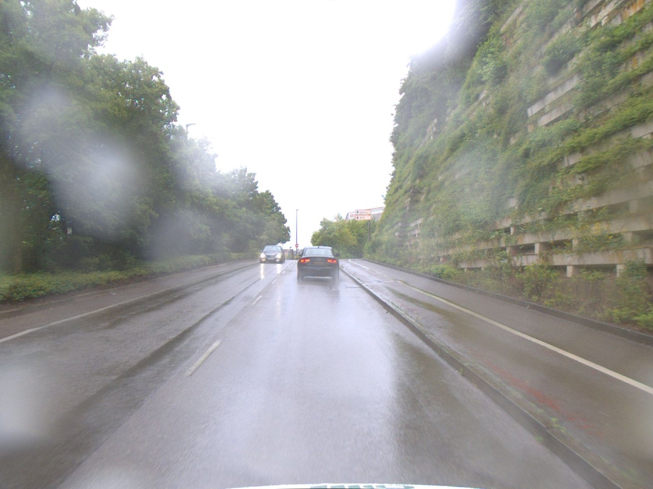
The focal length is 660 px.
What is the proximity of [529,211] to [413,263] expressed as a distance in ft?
50.8

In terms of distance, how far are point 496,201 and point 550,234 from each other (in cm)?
523

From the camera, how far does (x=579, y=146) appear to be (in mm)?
15369

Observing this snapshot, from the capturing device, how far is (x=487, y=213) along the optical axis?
2156cm

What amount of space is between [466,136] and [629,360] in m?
22.1

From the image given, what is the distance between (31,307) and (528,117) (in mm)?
15954

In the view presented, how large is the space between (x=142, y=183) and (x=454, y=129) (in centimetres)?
1701

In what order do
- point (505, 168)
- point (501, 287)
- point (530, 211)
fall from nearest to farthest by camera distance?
point (501, 287)
point (530, 211)
point (505, 168)

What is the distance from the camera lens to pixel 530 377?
691cm

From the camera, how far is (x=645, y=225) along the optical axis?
39.3 ft

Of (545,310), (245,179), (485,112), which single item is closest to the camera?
(545,310)

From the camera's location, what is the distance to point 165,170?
26854 millimetres

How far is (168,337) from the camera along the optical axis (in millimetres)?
10585

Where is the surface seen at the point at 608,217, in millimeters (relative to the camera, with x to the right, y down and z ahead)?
(5681, -523, 13276)

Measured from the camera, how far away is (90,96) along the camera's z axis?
20.3 metres

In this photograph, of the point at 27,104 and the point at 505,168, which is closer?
the point at 27,104

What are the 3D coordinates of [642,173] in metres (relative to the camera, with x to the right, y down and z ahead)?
(6.02, -1.30, 12.55)

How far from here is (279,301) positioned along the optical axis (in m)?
17.1

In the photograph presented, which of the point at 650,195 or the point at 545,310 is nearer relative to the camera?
the point at 650,195

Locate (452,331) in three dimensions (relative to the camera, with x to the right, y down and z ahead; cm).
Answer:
(198, 131, 1034)

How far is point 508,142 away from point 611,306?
1227 centimetres

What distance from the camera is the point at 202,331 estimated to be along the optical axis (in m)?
11.3
